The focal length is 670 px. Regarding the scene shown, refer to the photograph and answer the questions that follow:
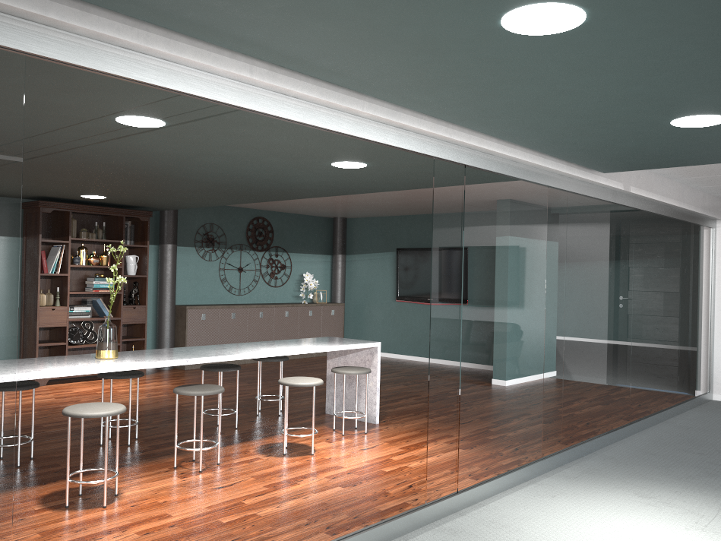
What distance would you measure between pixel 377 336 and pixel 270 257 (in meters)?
2.12

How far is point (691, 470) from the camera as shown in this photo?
14.8 ft

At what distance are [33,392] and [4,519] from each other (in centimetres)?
277

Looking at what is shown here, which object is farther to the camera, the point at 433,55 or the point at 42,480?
the point at 42,480

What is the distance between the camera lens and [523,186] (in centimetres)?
415

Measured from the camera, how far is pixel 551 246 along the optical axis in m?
4.46

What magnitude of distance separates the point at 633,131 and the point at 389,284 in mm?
7302

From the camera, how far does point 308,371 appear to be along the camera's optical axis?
8.84 meters

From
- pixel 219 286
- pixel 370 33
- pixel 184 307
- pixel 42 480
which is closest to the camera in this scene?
pixel 370 33

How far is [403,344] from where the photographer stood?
10.4 metres

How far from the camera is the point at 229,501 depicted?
12.2ft

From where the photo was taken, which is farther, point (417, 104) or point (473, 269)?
point (473, 269)

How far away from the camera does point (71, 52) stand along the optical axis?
2.05m

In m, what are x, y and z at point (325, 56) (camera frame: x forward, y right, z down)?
(2.39, -0.12, -0.76)

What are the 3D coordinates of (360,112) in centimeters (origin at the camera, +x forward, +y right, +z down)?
(294, 0, -69)

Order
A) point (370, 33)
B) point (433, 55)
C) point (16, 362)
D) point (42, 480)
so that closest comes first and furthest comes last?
point (16, 362), point (370, 33), point (433, 55), point (42, 480)

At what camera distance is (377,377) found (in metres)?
5.75

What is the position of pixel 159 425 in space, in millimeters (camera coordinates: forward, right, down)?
(5512, -1634, 1266)

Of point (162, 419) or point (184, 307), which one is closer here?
point (162, 419)

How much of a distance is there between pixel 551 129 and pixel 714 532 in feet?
7.26

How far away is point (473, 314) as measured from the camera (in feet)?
12.3

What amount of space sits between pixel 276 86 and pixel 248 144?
5.08 ft

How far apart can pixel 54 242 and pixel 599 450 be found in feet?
19.2
